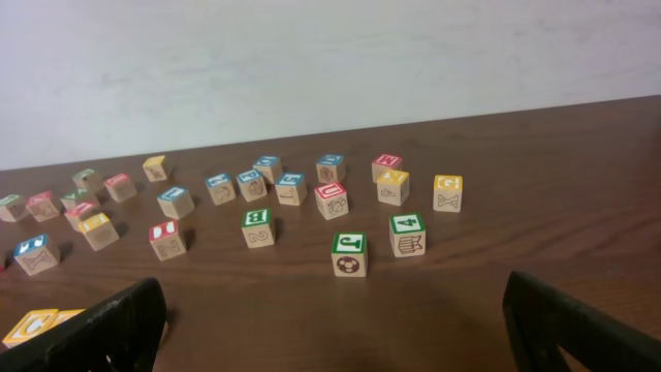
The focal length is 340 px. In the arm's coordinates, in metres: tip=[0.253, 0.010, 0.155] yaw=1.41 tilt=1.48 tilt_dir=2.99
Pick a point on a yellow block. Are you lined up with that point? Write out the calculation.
Yellow block: pixel (446, 182)
Going straight down, the gripper lands: below the picture
Error right in the picture ≈ 0.117 m
Error up in the picture ≈ 0.264 m
Picture right, in the arm's axes = (cos(yaw), sin(yaw)) = (cos(1.41), sin(1.41)) = (0.160, 0.987)
Picture up, in the arm's axes = (-sin(yaw), cos(yaw)) = (-0.987, 0.160)
Move = error right · picture right + error up · picture up = 0.117 · (0.160, 0.987) + 0.264 · (-0.987, 0.160) = (-0.242, 0.158) m
Goal = tip + move = (0.253, 0.010) + (-0.242, 0.158) = (0.011, 0.168) m
Distance to move = √((-0.242)² + 0.158²) = 0.289 m
Lined up (within 0.02 m)? 0.289 ≥ 0.02, so no
